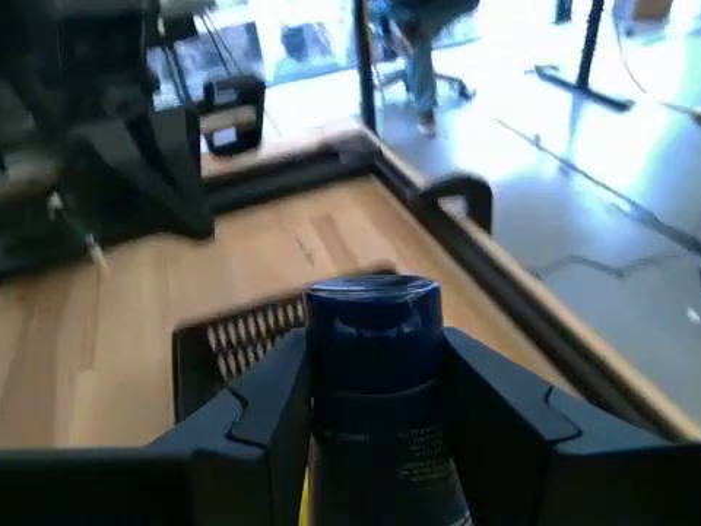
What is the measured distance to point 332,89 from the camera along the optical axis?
325.5 centimetres

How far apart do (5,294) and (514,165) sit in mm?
2196

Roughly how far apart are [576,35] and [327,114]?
2052mm

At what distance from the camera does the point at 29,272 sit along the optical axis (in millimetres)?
465

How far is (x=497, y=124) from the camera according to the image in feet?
8.666

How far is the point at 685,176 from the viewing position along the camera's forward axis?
2023mm

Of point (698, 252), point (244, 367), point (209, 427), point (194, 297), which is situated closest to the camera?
point (209, 427)

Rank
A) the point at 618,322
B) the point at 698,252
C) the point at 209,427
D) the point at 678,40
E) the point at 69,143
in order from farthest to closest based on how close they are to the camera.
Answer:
the point at 678,40 > the point at 698,252 > the point at 618,322 > the point at 69,143 > the point at 209,427

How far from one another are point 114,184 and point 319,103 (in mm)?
3024

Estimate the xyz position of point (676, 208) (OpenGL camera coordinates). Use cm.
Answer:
(126.2, 21.2, -185.8)

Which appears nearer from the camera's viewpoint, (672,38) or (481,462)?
(481,462)

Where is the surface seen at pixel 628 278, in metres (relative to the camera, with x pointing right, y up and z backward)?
(0.919, -0.051, -1.586)

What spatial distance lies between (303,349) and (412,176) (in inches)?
17.36

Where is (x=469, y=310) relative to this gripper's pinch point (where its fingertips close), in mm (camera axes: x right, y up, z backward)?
(84, -18, -257)

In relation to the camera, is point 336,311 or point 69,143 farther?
point 69,143

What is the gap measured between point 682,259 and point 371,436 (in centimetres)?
190.4

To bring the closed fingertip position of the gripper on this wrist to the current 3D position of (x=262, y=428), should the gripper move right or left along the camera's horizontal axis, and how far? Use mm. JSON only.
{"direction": "left", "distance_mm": 19}

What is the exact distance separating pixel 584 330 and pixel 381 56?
2.893m

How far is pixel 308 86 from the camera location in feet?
11.060

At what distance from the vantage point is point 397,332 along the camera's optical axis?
0.280 feet

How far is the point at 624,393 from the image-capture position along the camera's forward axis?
28.1 centimetres

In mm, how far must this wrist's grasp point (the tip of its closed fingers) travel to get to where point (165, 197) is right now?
160

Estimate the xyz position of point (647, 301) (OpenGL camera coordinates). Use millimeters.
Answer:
(924, -120, -1494)

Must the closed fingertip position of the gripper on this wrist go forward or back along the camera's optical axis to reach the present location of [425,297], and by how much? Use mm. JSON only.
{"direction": "back", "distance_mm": 21}

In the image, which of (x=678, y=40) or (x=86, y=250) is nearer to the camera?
(x=86, y=250)

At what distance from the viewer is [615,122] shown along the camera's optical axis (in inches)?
98.11

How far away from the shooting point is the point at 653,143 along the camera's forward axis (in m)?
2.267
